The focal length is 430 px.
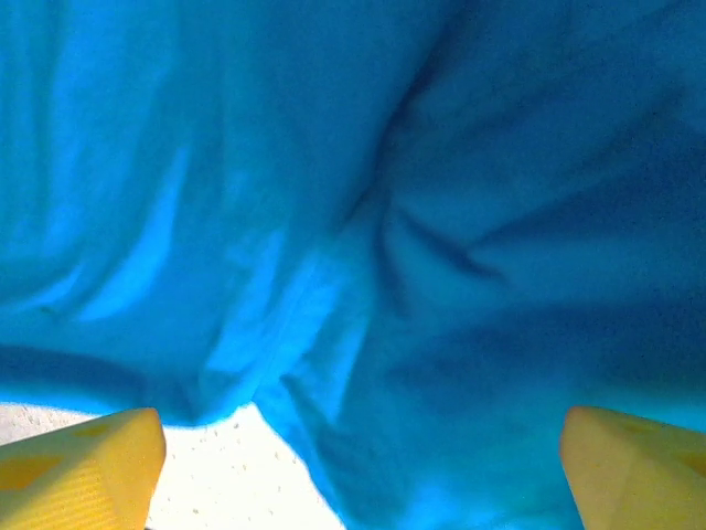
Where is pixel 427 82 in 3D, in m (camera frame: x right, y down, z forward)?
(0.021, -0.053, 0.122)

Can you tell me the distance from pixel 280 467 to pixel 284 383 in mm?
54

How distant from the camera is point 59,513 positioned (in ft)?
0.207

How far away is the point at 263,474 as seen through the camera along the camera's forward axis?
8.40 inches

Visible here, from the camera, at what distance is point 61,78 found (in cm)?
18.6

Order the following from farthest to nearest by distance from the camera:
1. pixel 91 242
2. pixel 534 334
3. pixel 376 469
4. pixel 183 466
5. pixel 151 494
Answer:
pixel 183 466
pixel 91 242
pixel 376 469
pixel 534 334
pixel 151 494

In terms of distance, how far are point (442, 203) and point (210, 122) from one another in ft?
0.302

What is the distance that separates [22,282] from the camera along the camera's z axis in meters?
0.248

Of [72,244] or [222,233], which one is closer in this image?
[222,233]

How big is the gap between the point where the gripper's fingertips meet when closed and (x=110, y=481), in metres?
0.048

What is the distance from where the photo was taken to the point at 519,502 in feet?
0.468

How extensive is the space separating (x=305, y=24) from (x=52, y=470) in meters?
0.128

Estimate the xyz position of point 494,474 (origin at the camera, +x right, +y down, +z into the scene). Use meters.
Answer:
(0.047, 0.068, 0.143)

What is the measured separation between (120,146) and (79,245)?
0.210ft

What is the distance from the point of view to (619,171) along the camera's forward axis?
0.349 feet

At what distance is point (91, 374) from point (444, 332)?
0.216 m

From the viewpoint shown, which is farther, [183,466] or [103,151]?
[183,466]

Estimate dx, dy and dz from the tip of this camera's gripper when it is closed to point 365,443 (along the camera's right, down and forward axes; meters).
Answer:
(0.003, 0.033, 0.075)

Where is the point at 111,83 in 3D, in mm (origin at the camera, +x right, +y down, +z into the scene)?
(-99, -76, 174)

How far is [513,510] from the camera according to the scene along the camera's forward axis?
0.472 ft

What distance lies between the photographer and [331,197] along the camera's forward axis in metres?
0.143

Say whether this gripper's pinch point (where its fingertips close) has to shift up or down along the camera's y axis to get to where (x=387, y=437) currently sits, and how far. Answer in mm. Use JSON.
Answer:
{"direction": "down", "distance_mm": 28}

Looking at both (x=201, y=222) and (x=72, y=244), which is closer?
(x=201, y=222)

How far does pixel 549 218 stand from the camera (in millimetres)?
115

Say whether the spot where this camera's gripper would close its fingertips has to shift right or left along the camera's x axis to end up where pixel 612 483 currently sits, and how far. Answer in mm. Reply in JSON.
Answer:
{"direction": "right", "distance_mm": 44}

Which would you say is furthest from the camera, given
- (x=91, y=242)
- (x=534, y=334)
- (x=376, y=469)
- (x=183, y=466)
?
(x=183, y=466)
